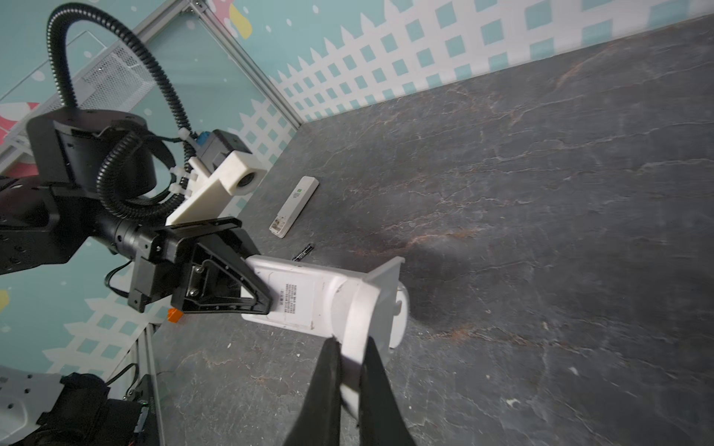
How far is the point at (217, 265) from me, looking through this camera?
Close to 21.2 centimetres.
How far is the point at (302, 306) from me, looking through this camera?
Close to 21.2 centimetres.
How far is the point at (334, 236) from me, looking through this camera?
Close to 41.6 centimetres.
